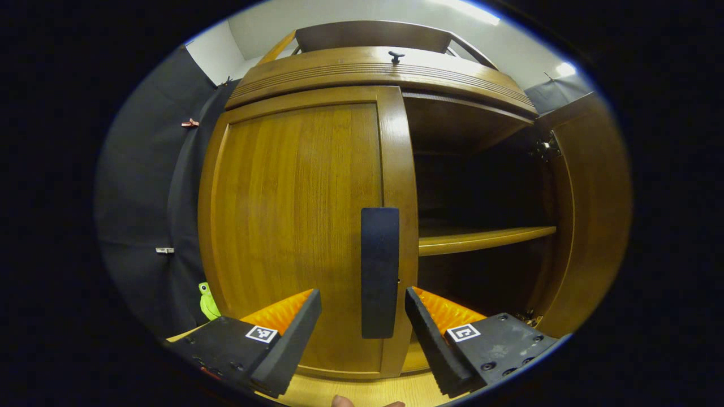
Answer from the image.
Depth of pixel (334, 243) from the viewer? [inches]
7.3 in.
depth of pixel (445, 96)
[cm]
19.3 cm.
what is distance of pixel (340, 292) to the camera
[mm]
182 mm.
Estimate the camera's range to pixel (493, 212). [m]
0.371 m.
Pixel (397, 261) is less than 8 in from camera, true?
Yes.
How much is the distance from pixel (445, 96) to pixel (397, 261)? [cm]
25.3 cm.
